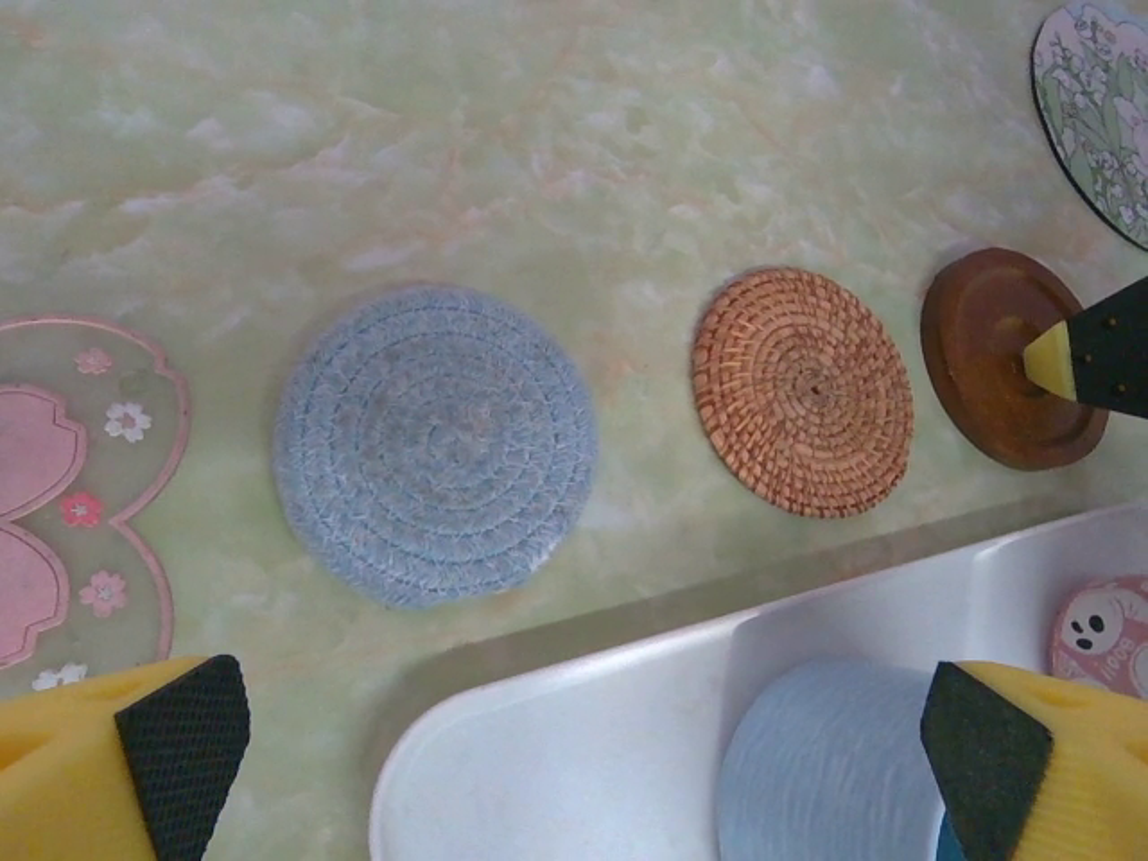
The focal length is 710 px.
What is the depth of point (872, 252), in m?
0.33
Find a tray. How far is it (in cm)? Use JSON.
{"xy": [539, 770], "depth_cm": 21.9}
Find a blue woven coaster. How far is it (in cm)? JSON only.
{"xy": [434, 443], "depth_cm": 23.0}
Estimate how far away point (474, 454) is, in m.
0.23
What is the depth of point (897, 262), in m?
0.33
